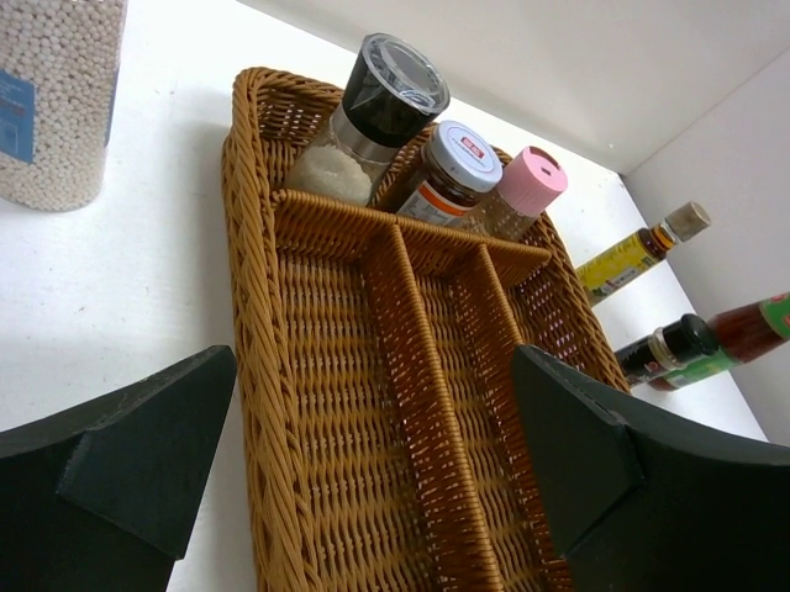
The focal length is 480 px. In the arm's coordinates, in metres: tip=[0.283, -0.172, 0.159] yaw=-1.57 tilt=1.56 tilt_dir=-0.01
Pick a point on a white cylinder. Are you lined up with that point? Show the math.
White cylinder: pixel (58, 43)
Spot straight below the gripper: (269, 447)
Gap right in the picture ≈ -0.132 m
Gap up in the picture ≈ 0.124 m
Picture right, in the arm's axes = (cos(yaw), sin(yaw)) = (cos(-1.57), sin(-1.57)) = (0.001, -1.000)
Picture up, in the arm's axes = (-sin(yaw), cos(yaw)) = (1.000, 0.001)
Move = gap right * picture right + gap up * picture up = -0.132 * (0.001, -1.000) + 0.124 * (1.000, 0.001) = (0.124, 0.132) m
Goal = tip + move = (0.283, -0.172) + (0.124, 0.132) = (0.407, -0.040) m
Distance to move = sqrt(0.124^2 + 0.132^2) = 0.181 m
Lined up (within 0.02 m)? 0.181 >= 0.02, so no
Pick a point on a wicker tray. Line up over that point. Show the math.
Wicker tray: pixel (383, 321)
Spot straight below the gripper: (269, 447)
Gap right in the picture ≈ 0.077 m
Gap up in the picture ≈ 0.118 m
Picture right, in the arm's axes = (cos(yaw), sin(yaw)) = (cos(-1.57), sin(-1.57)) = (0.001, -1.000)
Picture up, in the arm's axes = (-sin(yaw), cos(yaw)) = (1.000, 0.001)
Move = gap right * picture right + gap up * picture up = 0.077 * (0.001, -1.000) + 0.118 * (1.000, 0.001) = (0.118, -0.077) m
Goal = tip + move = (0.283, -0.172) + (0.118, -0.077) = (0.401, -0.249) m
Distance to move = sqrt(0.118^2 + (-0.077)^2) = 0.141 m
Already lined up (within 0.02 m)? 0.141 >= 0.02, so no
